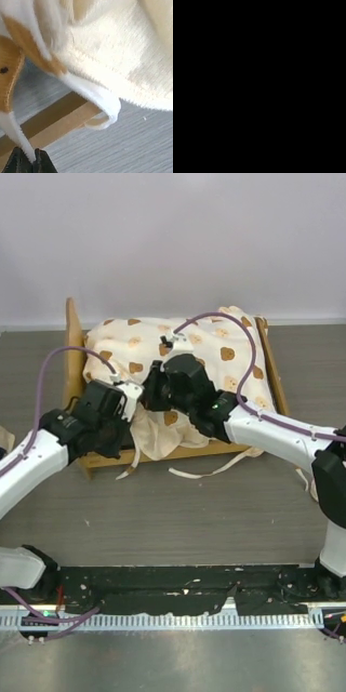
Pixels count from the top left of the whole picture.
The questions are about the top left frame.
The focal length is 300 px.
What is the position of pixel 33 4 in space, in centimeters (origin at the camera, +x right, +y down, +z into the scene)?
(-1.7, -2.6, 9.6)

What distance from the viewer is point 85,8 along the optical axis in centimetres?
11.0

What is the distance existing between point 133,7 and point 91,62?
29 millimetres

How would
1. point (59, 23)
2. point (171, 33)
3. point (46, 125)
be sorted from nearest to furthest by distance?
point (59, 23), point (171, 33), point (46, 125)

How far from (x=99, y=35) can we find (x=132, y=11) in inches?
0.67

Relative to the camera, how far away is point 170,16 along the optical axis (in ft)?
0.424

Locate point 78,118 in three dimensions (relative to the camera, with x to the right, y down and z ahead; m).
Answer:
(-0.004, 0.018, 0.162)

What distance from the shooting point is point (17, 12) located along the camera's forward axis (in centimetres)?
9.4

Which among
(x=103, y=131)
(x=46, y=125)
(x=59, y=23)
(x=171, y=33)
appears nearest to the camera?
(x=59, y=23)

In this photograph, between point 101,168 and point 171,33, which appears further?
point 101,168

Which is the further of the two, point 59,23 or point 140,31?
point 140,31

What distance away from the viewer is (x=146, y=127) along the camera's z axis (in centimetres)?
27.3

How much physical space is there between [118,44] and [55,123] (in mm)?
53

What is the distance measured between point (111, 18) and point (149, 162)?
18.3 cm

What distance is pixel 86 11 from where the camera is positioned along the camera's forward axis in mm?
110

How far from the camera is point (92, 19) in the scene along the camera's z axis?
11.6 centimetres

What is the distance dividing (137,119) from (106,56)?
5.53 inches

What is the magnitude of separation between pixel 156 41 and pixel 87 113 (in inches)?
1.96

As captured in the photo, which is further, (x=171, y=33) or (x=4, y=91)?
(x=171, y=33)

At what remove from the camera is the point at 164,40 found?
14.0 centimetres

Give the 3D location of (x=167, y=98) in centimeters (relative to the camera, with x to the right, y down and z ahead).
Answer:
(3.9, 0.6, 15.3)

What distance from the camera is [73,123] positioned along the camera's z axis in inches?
6.37

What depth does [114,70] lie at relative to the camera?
14.6 cm
